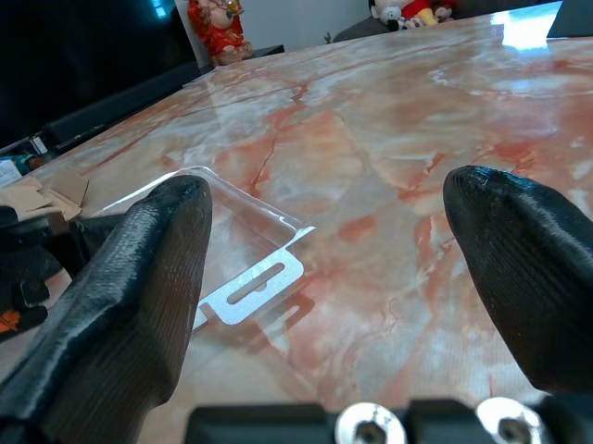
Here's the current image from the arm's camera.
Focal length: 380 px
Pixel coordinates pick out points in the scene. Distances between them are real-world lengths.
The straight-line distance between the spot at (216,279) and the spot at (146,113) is 58.0 centimetres.
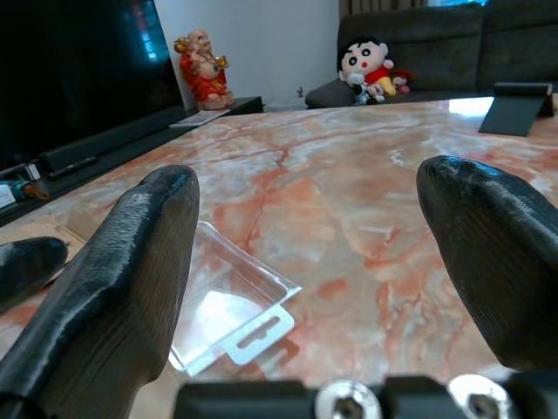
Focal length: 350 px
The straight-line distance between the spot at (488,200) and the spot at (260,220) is 35.1 centimetres.
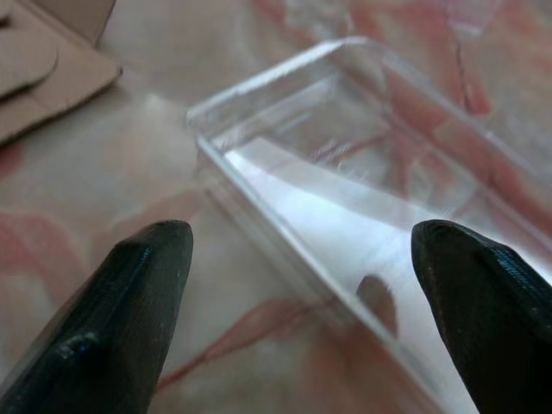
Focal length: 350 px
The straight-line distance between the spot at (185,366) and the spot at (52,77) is 11.9 centimetres.
